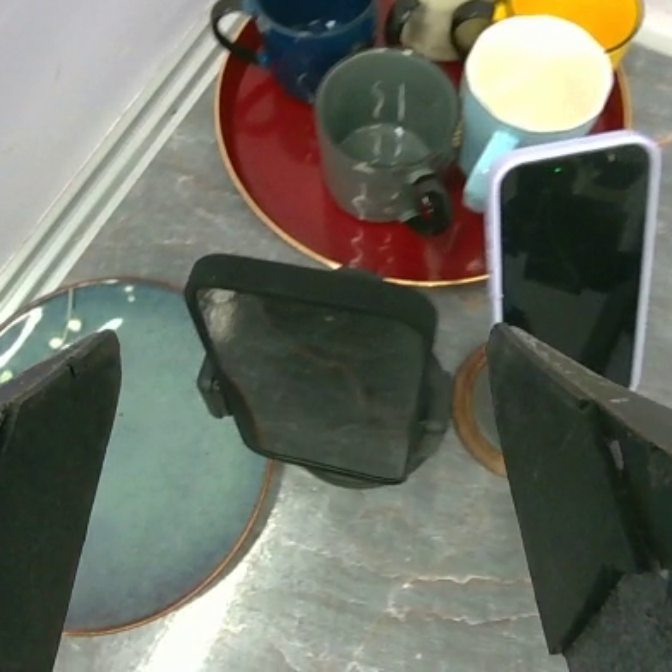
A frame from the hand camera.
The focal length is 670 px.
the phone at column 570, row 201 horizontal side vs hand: right
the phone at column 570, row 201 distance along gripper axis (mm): 129
